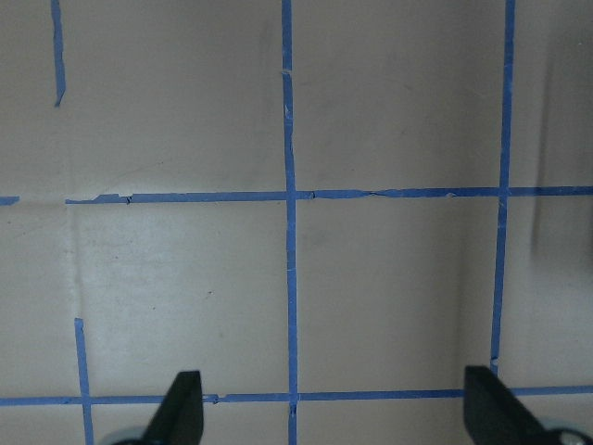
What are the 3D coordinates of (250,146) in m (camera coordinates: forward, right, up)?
(0.465, -0.056, 0.080)

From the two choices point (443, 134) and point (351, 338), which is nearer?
point (443, 134)

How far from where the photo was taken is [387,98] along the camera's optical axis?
460mm

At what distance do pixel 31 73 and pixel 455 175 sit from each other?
0.469m

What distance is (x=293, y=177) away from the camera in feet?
1.543

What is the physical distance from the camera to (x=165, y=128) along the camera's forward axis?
0.461 m

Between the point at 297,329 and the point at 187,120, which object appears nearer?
the point at 187,120

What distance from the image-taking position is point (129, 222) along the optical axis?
1.558ft

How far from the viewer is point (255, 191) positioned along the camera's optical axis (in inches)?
18.57

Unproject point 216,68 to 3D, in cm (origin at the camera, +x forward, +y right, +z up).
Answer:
(45.3, -9.1, 16.0)

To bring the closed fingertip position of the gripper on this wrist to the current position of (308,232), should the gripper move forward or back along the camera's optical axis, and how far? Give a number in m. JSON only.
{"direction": "forward", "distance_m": 0.319}

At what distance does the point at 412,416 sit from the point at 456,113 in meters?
0.355

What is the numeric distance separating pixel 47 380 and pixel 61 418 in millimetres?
50

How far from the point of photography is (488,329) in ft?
1.630

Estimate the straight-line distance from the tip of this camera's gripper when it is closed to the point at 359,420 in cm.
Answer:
39.8

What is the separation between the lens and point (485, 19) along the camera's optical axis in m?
0.450

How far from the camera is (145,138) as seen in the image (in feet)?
1.518

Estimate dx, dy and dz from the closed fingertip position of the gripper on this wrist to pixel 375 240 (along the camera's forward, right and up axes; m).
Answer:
(0.321, 0.072, 0.037)

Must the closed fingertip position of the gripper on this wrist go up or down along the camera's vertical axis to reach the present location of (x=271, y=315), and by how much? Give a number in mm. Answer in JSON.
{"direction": "down", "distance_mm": 50}

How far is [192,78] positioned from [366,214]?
0.782 feet

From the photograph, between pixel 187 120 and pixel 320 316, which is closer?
pixel 187 120

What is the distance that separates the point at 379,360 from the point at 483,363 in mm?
123

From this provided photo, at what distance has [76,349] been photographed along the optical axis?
1.623 ft

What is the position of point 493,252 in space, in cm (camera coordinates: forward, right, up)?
(48.4, 21.6, -3.7)

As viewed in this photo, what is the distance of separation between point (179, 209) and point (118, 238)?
0.251 ft
